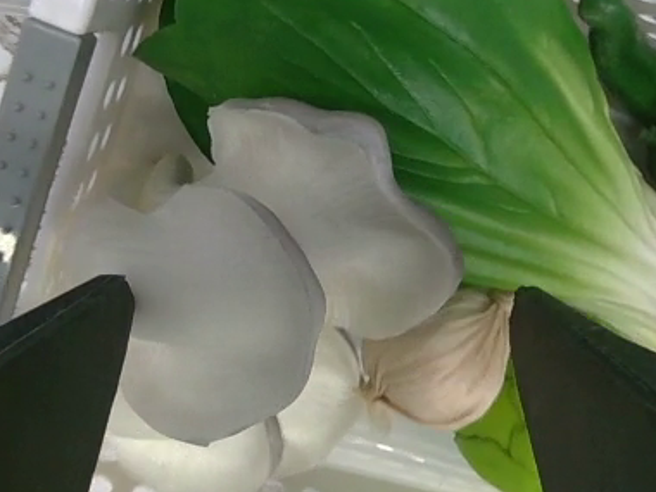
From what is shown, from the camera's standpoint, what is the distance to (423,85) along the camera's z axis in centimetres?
15.4

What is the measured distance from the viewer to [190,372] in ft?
0.508

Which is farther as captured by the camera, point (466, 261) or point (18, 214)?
point (466, 261)

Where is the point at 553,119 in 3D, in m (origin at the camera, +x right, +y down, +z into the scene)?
(0.056, -0.031, 0.166)

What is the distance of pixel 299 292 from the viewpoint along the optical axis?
151mm

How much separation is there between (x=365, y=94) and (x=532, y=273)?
0.076m

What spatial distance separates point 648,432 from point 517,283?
118mm

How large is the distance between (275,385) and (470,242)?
6.7 cm

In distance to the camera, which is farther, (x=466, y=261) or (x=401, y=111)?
(x=466, y=261)

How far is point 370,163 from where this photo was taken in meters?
0.150

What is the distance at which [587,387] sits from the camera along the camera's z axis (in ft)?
0.330

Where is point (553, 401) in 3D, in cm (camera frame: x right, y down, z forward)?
(3.9, 2.7, 11.7)

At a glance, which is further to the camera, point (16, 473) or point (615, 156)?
point (615, 156)

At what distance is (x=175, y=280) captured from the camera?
15.3 centimetres

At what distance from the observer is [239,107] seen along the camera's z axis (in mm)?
154

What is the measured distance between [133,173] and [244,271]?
3.36 inches

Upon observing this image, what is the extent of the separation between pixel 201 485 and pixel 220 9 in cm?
12.6

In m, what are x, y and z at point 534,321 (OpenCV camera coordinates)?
(0.039, 0.014, 0.128)

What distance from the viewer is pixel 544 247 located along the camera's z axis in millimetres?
188

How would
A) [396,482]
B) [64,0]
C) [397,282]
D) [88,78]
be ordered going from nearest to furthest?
[64,0], [88,78], [397,282], [396,482]

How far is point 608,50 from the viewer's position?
0.186 metres

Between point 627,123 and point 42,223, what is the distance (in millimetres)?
179

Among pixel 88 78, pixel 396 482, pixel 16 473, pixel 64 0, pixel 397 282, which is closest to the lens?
pixel 16 473
